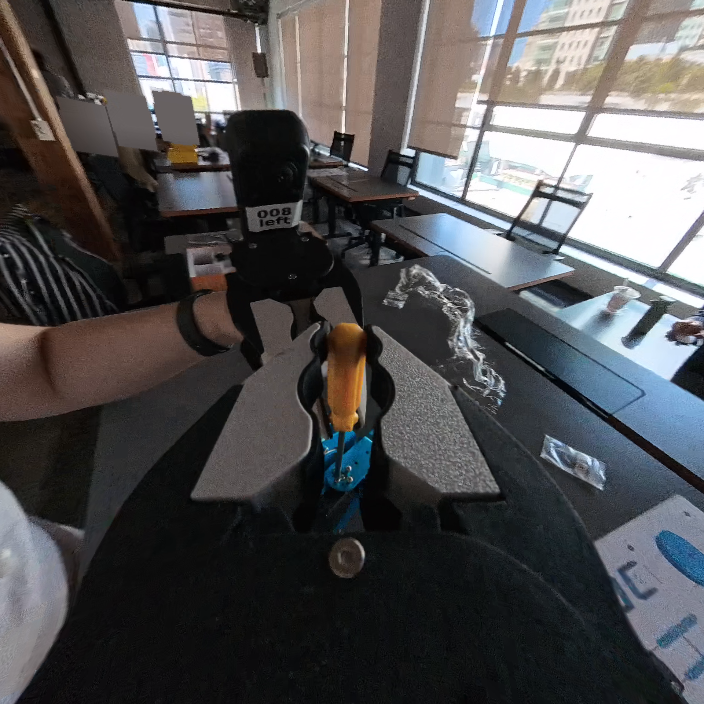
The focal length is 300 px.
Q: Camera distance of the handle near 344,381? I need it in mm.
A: around 140mm
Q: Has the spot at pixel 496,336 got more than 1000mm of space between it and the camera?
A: no
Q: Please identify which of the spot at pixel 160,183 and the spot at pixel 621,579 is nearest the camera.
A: the spot at pixel 621,579
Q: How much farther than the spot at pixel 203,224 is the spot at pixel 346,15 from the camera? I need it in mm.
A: around 2716mm
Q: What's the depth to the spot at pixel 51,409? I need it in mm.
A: around 312mm
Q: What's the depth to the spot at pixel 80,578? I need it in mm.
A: around 234mm
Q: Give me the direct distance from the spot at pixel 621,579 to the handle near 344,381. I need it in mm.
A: around 327mm
